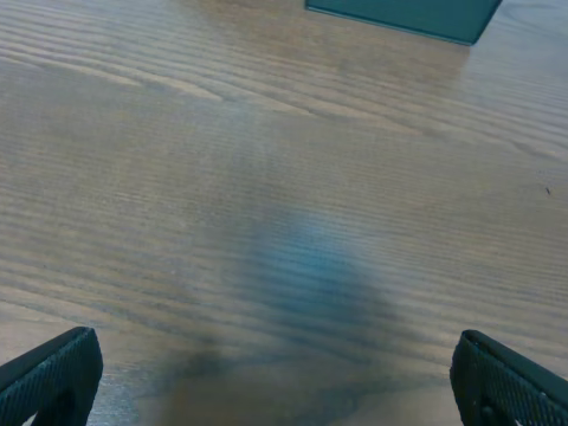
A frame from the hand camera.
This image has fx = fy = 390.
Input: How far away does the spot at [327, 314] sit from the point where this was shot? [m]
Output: approx. 0.213 m
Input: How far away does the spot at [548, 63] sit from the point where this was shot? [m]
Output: approx. 0.408 m
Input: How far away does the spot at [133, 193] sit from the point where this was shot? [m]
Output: approx. 0.235 m
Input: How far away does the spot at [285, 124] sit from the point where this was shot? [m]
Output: approx. 0.291 m
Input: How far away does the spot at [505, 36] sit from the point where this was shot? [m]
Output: approx. 0.427 m
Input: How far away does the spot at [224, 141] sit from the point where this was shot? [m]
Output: approx. 0.271 m
